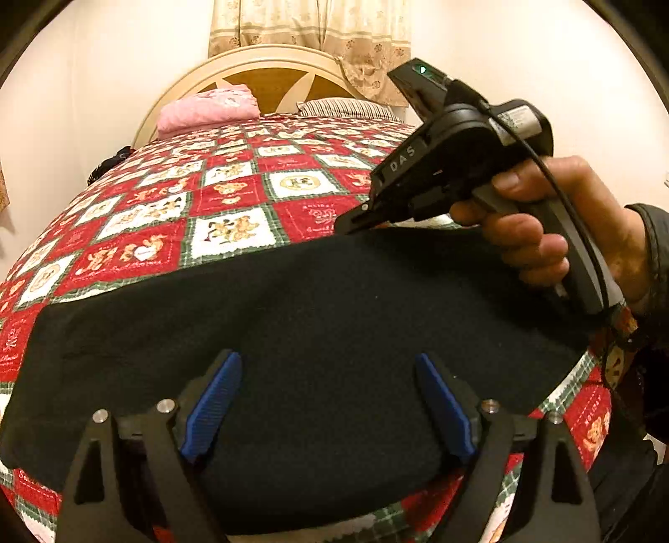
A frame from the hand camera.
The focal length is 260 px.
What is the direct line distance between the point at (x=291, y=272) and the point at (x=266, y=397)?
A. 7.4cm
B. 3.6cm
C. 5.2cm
A. 7.4cm
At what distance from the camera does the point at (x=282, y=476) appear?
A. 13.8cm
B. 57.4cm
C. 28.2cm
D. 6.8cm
D. 6.8cm
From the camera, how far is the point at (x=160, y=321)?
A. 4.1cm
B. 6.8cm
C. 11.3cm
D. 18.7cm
C. 11.3cm
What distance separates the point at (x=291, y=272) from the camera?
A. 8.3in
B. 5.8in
B. 5.8in
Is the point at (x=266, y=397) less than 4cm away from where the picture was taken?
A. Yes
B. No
B. No
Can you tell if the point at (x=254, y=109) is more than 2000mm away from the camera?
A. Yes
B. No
B. No
